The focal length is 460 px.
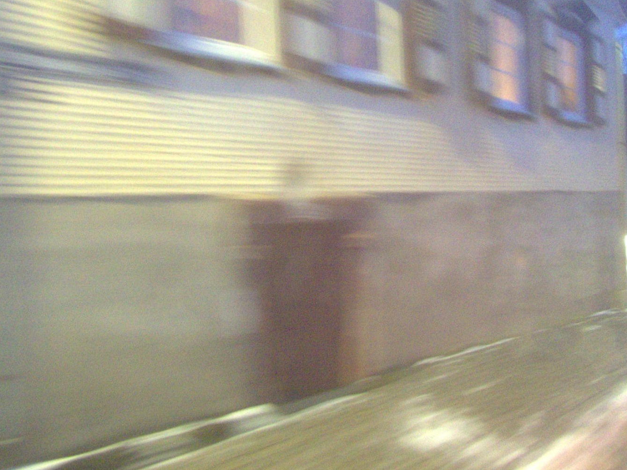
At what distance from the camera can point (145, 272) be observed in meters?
3.04

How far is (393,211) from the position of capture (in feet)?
14.3

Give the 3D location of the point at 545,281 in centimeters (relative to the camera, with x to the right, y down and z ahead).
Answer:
(298, 57, 597)

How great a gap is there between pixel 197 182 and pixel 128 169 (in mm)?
465

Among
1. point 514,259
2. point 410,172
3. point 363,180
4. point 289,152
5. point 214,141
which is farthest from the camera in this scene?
point 514,259

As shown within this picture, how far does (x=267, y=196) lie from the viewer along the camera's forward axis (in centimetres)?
353

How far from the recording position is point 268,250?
3.73 m

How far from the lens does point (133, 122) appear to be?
3.02 m

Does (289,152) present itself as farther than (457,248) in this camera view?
No

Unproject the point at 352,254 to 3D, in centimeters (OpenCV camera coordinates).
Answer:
(36, 17, 420)

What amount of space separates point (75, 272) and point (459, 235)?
12.1ft

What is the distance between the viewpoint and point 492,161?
532 cm

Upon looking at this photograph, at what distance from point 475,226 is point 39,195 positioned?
13.6ft

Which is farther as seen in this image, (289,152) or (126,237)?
(289,152)

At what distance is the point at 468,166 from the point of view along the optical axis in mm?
5103

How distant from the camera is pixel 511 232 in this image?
552cm

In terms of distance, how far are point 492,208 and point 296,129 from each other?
2.72 m

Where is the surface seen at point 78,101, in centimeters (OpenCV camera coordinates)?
(-143, -78, 281)

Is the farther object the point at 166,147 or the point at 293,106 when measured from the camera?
the point at 293,106

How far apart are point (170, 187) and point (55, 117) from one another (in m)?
0.78

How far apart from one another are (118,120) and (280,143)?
4.01 ft

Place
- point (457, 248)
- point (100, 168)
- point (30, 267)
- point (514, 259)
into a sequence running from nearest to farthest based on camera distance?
point (30, 267)
point (100, 168)
point (457, 248)
point (514, 259)

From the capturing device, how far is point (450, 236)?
4856 millimetres
